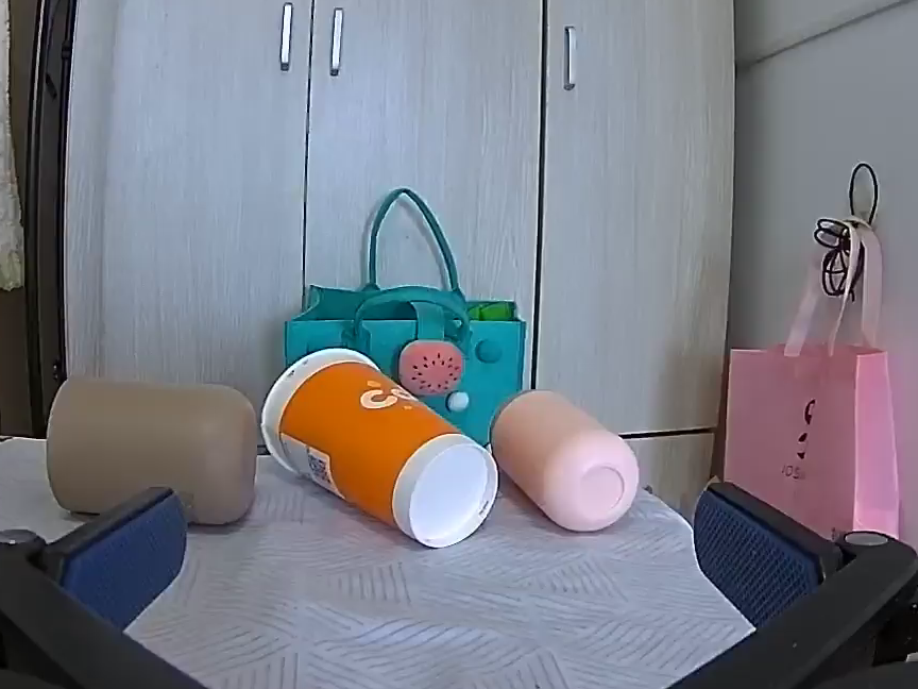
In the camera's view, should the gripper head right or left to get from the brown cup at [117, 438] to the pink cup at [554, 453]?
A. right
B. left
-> A. right
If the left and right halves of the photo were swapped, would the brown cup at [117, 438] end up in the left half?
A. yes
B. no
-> B. no
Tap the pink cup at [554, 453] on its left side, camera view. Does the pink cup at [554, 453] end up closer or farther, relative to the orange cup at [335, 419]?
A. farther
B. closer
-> A. farther
